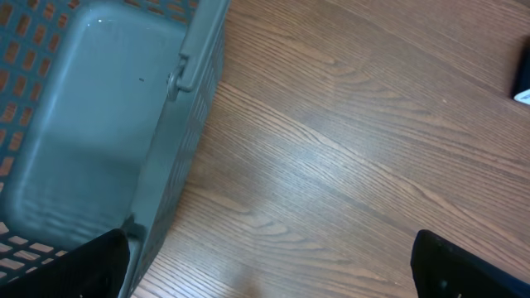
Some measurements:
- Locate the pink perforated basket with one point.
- The camera can't see the pink perforated basket from here.
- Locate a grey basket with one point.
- (99, 124)
